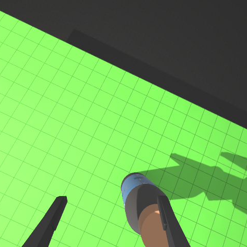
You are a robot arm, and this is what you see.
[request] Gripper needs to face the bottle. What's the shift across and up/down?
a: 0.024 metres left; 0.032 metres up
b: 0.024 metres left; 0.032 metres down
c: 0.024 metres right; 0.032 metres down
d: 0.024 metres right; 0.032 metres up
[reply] c: 0.024 metres right; 0.032 metres down
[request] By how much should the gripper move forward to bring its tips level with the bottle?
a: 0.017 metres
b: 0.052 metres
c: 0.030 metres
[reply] a: 0.017 metres
